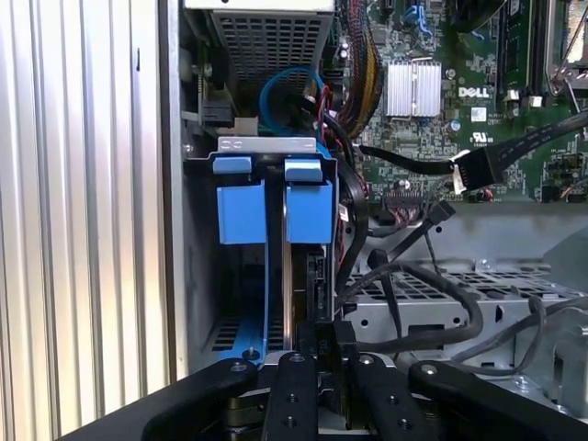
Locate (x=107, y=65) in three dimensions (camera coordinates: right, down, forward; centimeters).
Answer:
(-15.8, -13.4, 30.4)

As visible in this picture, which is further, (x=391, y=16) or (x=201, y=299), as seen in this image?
(x=391, y=16)

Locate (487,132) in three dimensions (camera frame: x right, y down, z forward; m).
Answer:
(0.163, -0.077, 0.304)

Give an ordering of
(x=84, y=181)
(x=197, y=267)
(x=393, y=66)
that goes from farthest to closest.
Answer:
(x=84, y=181) > (x=393, y=66) > (x=197, y=267)

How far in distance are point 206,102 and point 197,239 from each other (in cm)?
6.8

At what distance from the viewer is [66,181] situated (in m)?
0.309

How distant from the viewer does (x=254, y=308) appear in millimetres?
283

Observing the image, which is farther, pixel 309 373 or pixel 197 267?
pixel 197 267

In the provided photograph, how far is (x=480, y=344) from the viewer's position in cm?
22.8

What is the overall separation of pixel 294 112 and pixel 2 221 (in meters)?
0.271

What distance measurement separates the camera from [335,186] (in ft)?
0.552

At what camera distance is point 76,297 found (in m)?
0.316

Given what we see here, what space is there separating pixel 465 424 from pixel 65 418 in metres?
0.363

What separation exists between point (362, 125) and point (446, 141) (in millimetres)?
106

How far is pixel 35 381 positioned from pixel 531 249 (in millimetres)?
462

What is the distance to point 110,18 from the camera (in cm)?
30.2

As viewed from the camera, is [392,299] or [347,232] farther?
[347,232]

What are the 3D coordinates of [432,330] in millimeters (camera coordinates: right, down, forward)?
(90, 69, 235)

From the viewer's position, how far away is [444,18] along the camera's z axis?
29.4 cm

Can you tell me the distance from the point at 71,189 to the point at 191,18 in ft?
0.728

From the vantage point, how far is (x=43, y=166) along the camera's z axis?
0.306 metres

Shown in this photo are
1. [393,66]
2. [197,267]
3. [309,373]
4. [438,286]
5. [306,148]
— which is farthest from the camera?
[393,66]

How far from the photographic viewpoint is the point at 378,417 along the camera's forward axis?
0.261 feet
